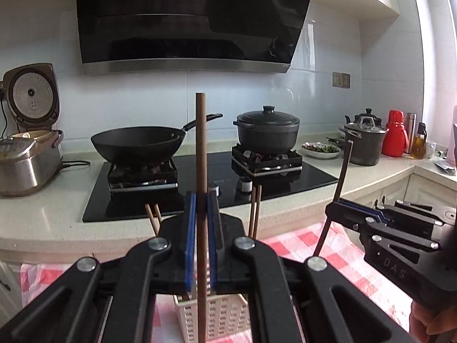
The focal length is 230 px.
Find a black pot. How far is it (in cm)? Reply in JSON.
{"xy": [268, 130], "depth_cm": 74.3}
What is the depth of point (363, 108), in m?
1.325
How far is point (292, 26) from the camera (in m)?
0.863
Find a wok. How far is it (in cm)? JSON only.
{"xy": [138, 151], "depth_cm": 62.0}
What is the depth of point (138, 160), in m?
0.655
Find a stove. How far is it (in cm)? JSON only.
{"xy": [291, 176], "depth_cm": 76.0}
